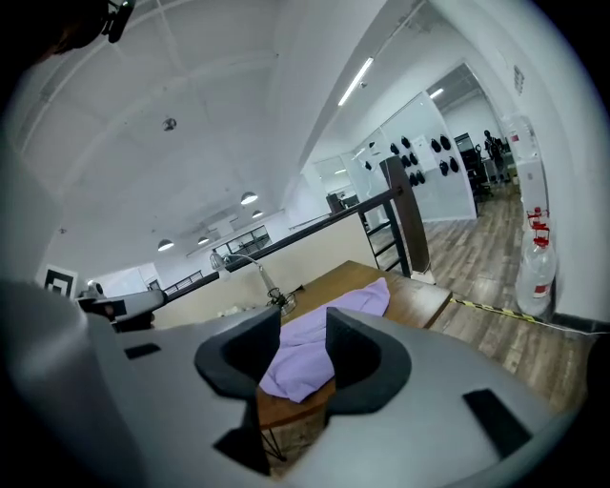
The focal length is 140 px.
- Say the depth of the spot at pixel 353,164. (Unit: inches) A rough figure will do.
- ~147 inches
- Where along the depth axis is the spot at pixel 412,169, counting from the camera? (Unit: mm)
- ~2430 millimetres
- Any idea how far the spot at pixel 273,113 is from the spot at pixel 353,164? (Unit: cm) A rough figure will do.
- ~250 centimetres
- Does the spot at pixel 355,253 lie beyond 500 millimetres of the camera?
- yep
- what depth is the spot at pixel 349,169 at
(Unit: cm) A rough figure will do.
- ~374 centimetres
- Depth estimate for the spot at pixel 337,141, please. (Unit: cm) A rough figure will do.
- ~354 centimetres
